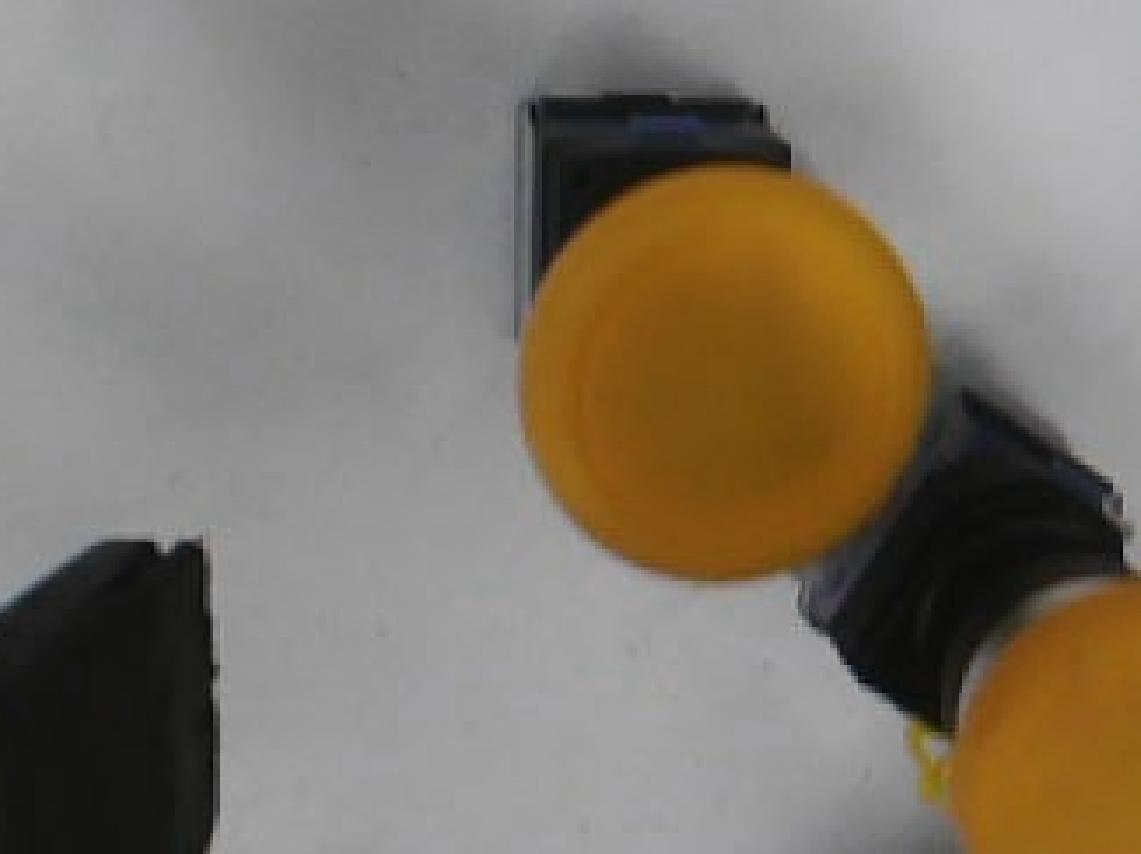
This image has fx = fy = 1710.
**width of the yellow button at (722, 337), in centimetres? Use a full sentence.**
A gripper closing on the yellow button at (722, 337) needs an opening of about 3.8 centimetres.

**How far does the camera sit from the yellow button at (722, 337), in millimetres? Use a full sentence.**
The estimated depth of the yellow button at (722, 337) from the camera is 155 millimetres.

